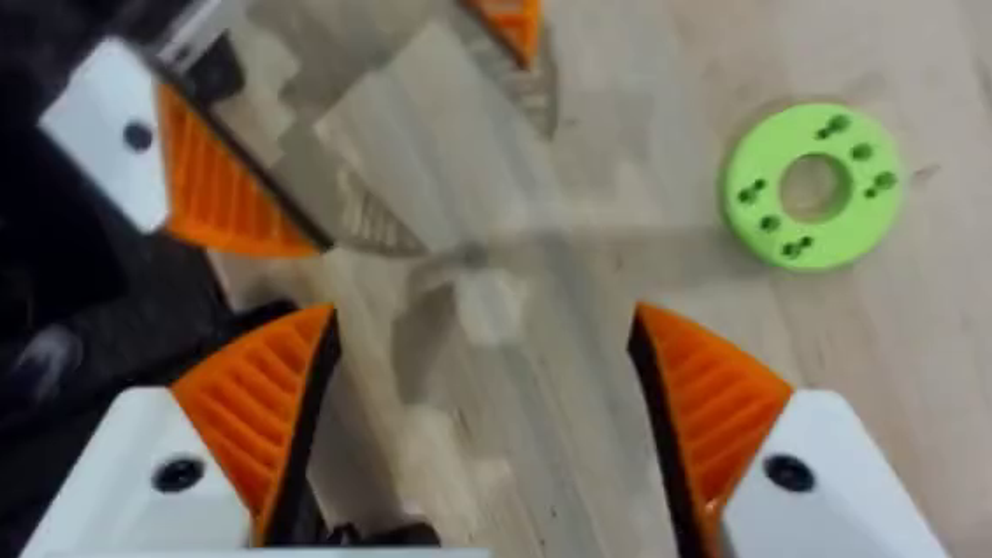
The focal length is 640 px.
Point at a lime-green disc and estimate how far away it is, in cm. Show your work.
Pixel: (824, 130)
Edge pixels: (724, 186), (901, 186)
Span in pixels = 901 − 724 = 177 px
True span ≈ 8.7 cm
Depth = focal length × true span ÷ span in pixels = 640 × 8.7 ÷ 177 = 31.5 cm
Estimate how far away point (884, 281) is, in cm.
35.1
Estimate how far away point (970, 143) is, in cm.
33.9
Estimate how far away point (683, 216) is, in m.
0.361
